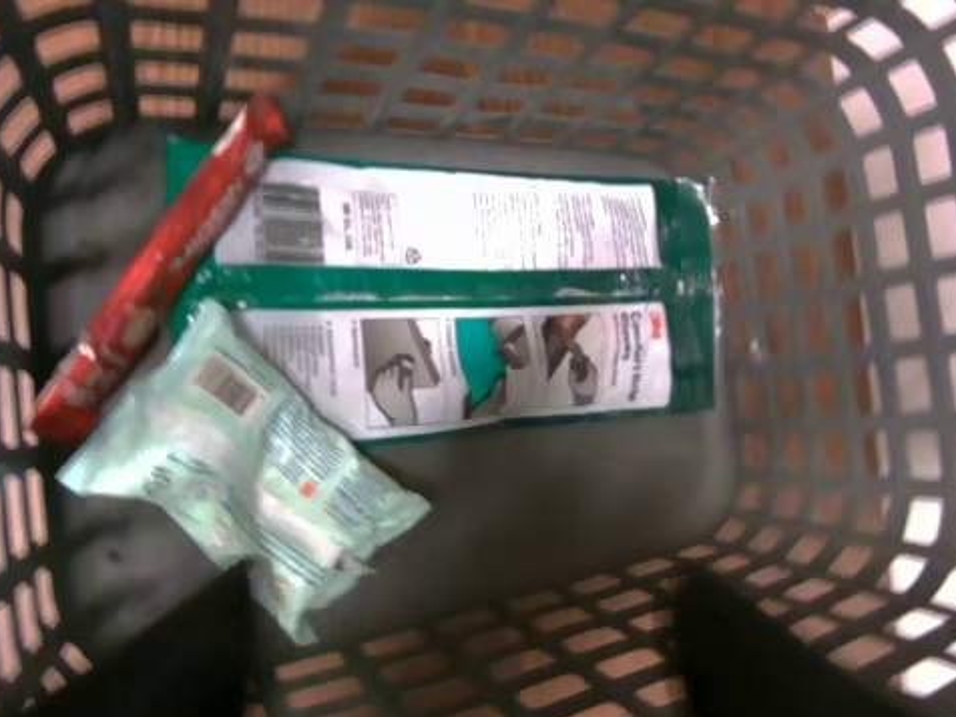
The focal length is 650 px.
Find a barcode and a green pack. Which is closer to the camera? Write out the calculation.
Barcode: at (288, 203), depth ≈ 29.4 cm
Green pack: at (462, 300), depth ≈ 32.6 cm
Depths: 29.4 < 32.6
Answer: barcode
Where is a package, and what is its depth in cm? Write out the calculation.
Location: (211, 444)
Edge pixels: (132, 386), (353, 583)
Span in pixels = √((353 − 132)² + (583 − 386)²) = 296 px
True span ≈ 12.7 cm
Depth = focal length × true span ÷ span in pixels = 650 × 12.7 ÷ 296 = 27.9 cm
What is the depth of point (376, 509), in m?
0.299
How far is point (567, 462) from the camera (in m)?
0.347
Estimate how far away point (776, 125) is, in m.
0.332
